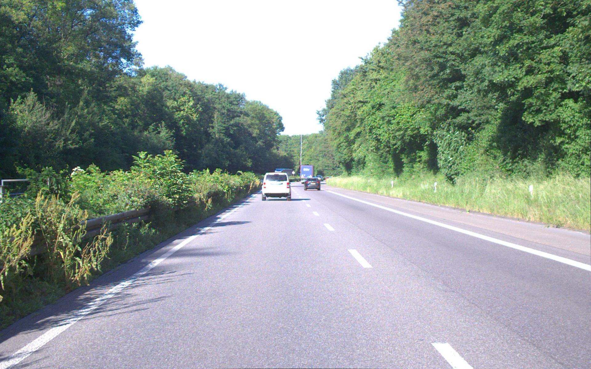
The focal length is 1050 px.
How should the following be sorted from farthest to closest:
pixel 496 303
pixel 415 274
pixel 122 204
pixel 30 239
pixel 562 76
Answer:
pixel 562 76, pixel 122 204, pixel 415 274, pixel 496 303, pixel 30 239

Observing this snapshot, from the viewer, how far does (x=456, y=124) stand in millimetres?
64057

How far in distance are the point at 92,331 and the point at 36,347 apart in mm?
955

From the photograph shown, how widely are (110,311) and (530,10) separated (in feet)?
109

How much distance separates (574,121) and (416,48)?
33.6 m

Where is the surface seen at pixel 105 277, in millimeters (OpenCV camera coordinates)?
(-2786, 1415, 15582)

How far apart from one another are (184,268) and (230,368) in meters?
9.33

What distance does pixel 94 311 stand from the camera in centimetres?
1203

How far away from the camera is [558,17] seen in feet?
135

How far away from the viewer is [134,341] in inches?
392

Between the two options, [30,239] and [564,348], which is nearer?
[564,348]

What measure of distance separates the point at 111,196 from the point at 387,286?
11.6 meters

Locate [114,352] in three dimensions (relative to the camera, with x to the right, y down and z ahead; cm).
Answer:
(-158, 151, 931)

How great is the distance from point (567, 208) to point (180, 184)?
1175cm

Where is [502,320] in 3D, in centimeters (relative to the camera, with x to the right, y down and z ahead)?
(234, 155, 1176)

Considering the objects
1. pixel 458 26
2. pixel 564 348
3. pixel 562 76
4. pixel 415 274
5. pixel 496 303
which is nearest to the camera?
pixel 564 348

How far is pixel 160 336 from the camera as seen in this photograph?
10.3 meters

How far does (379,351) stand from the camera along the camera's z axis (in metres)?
9.53

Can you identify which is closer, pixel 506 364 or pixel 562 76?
pixel 506 364

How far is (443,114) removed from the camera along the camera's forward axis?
65947 mm

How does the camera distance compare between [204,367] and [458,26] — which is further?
[458,26]

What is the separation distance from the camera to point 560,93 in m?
41.8

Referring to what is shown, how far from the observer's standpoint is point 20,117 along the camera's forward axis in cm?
7996
